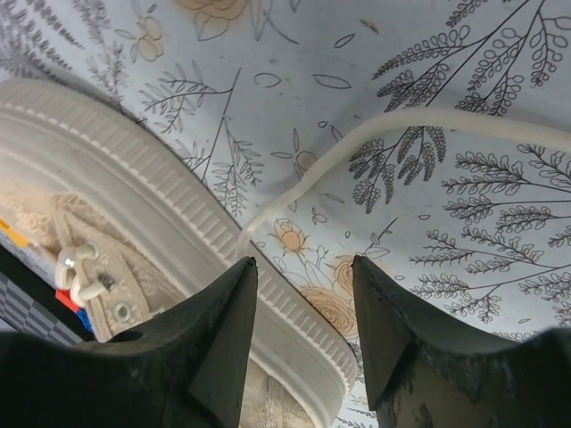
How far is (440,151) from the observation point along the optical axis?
4.76 inches

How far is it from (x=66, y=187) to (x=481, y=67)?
0.530 ft

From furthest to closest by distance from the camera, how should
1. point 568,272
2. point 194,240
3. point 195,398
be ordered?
1. point 194,240
2. point 568,272
3. point 195,398

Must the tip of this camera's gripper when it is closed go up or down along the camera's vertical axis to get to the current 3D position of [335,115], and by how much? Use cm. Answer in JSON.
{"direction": "up", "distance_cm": 5.4}

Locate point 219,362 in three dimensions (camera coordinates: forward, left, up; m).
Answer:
(0.090, 0.015, -0.034)

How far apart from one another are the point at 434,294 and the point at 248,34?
126mm

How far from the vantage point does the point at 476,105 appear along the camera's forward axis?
10.7 centimetres

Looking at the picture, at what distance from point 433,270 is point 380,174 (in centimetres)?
4.9

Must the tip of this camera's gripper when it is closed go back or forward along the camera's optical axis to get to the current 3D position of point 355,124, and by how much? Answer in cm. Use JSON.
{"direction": "back", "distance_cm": 1.9}

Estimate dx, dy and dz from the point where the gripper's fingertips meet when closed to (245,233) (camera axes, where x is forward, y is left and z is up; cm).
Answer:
(5.0, 2.8, 1.0)

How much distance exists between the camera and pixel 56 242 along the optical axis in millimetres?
215

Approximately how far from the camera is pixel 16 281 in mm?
441

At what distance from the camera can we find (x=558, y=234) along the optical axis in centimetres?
11.8

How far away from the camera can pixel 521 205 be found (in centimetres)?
11.8

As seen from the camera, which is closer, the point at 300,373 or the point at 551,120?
the point at 551,120

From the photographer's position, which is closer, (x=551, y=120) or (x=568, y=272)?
(x=551, y=120)

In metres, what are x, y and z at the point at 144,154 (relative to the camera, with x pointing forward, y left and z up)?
(0.179, 0.064, 0.027)

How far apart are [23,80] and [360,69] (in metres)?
0.160

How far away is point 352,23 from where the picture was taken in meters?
0.110

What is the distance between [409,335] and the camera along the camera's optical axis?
0.073 m

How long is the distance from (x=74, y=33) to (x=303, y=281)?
6.10 inches

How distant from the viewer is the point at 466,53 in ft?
0.328

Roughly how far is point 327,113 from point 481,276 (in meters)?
0.085

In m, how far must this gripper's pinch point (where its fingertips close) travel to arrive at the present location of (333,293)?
0.056

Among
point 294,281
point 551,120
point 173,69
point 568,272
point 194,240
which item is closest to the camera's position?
point 551,120

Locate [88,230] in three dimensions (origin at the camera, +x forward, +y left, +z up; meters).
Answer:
(0.172, 0.085, -0.007)

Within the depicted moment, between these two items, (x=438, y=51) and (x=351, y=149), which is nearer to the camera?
(x=438, y=51)
